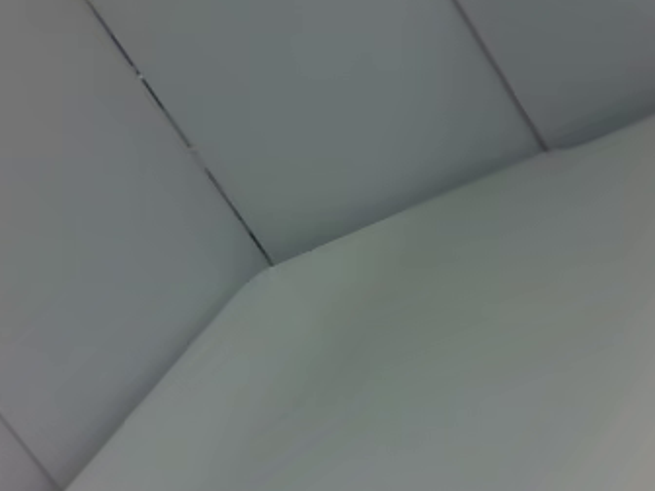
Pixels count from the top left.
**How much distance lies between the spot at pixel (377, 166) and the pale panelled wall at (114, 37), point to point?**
32 centimeters

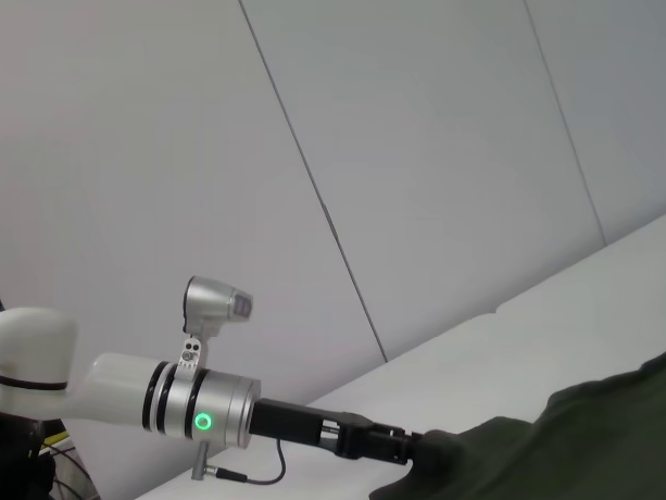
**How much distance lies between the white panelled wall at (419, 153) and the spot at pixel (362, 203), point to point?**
11 centimeters

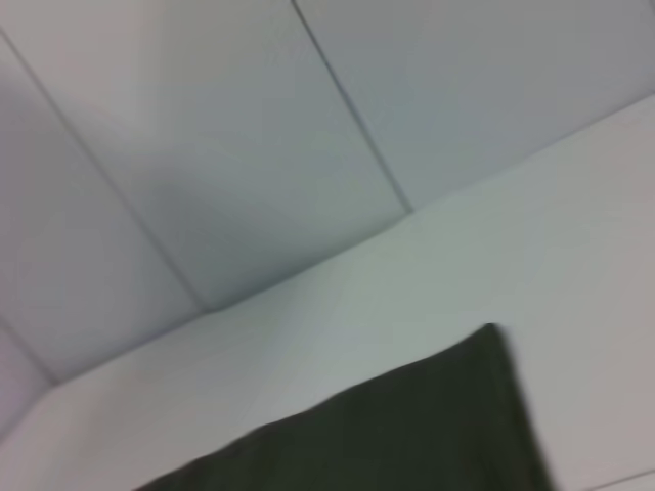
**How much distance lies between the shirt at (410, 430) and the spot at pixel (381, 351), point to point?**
14 centimeters

